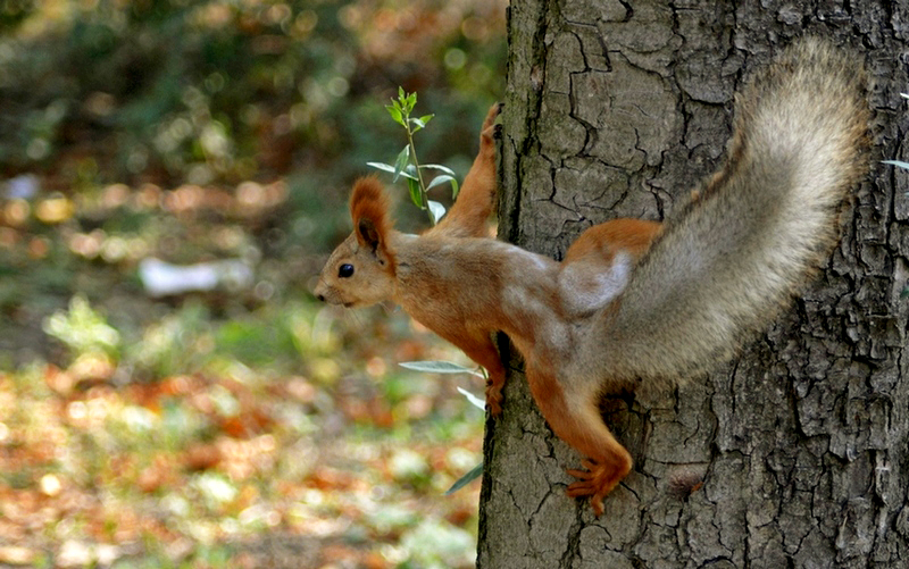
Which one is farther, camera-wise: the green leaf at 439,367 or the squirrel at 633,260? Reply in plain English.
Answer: From the camera's viewpoint, the farther of the green leaf at 439,367 and the squirrel at 633,260 is the green leaf.
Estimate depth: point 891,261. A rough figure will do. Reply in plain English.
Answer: Point 891,261 sits 32 inches from the camera.
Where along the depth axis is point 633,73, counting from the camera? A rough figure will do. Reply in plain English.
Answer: Point 633,73 appears at a camera distance of 32 inches.
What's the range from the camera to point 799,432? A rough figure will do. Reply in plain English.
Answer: Point 799,432 has a depth from the camera of 32 inches.
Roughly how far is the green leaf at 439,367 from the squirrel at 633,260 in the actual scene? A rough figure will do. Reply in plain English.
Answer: The green leaf at 439,367 and the squirrel at 633,260 are 7 inches apart.
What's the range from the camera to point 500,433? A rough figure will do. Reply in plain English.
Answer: The distance from the camera to point 500,433 comes out to 35 inches.
